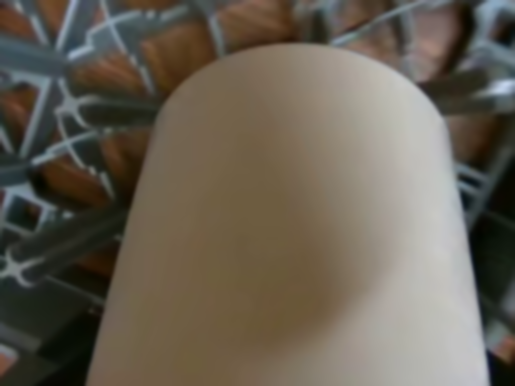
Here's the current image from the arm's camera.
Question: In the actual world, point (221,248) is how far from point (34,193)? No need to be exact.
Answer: 7 inches.

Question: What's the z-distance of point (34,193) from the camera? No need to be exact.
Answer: 8 inches.

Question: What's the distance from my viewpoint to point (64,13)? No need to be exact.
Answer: 8 inches.

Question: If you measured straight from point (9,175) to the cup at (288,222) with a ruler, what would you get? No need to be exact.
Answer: 7 inches.

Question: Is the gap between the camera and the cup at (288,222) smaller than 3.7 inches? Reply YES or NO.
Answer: YES.

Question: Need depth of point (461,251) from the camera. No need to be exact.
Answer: 3 inches.

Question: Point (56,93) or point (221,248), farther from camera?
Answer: Point (56,93).

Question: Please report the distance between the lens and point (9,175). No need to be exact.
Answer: 8 inches.

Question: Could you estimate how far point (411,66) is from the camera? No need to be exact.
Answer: 7 inches.

